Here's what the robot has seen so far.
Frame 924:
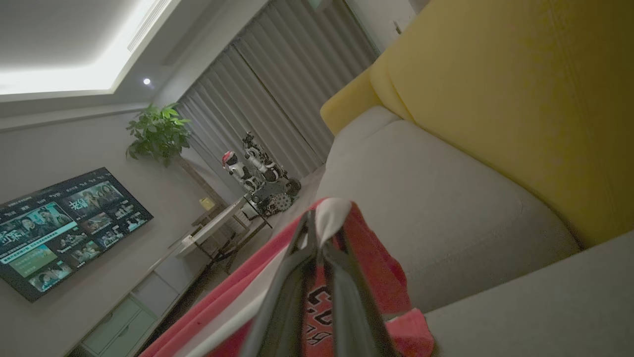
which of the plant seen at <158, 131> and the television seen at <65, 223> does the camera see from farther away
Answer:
the plant
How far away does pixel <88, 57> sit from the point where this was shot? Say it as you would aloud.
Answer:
two hundred thirty-three centimetres
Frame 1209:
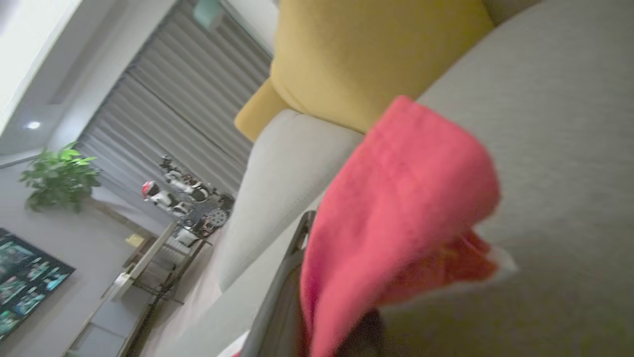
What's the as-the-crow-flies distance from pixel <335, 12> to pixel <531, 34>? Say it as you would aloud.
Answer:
twenty-eight centimetres
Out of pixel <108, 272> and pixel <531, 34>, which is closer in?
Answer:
pixel <531, 34>
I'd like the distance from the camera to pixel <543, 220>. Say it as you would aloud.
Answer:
fourteen centimetres
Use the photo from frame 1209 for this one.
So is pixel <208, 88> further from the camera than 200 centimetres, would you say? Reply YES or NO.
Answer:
YES
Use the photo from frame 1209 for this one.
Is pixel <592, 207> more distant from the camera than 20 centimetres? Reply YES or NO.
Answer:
NO
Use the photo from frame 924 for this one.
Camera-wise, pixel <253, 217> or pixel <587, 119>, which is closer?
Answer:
pixel <587, 119>
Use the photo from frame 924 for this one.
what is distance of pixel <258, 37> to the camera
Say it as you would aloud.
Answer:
three hundred sixteen centimetres
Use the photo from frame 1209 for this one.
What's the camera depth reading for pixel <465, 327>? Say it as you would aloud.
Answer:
fourteen centimetres
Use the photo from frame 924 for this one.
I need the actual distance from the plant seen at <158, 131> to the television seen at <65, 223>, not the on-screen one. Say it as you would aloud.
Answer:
one hundred forty-two centimetres
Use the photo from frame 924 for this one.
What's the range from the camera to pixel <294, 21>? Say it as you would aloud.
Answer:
three hundred three centimetres
